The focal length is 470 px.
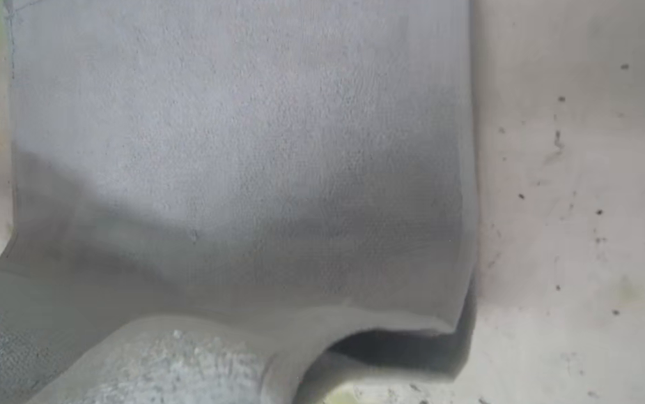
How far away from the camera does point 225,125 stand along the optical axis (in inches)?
10.39

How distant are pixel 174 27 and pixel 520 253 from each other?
0.734ft

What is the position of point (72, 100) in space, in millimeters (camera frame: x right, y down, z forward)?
(-182, -68, 320)

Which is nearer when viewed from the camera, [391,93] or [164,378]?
[164,378]

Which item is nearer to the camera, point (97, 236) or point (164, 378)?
point (164, 378)

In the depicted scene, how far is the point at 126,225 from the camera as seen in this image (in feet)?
0.992

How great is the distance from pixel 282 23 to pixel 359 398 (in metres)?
0.184

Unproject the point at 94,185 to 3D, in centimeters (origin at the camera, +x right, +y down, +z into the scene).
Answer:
(-16.1, -1.0, 31.5)

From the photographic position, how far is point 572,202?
0.196 m

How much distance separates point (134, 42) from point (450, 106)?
0.206 meters

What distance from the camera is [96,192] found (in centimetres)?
31.4

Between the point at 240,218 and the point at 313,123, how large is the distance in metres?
0.066

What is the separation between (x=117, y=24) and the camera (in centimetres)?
29.8

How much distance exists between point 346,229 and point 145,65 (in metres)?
0.167

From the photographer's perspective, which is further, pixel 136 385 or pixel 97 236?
pixel 97 236

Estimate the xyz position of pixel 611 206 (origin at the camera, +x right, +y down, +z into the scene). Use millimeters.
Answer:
(110, 1, 191)

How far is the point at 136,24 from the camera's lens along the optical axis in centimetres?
29.0

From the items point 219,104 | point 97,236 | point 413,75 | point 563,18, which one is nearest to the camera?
point 563,18

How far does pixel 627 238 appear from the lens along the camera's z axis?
0.622ft

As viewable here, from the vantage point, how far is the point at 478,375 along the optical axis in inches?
8.50

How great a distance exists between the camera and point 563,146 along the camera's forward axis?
0.196 meters

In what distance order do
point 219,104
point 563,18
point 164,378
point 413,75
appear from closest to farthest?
point 164,378 < point 563,18 < point 413,75 < point 219,104

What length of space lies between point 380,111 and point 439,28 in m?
0.044
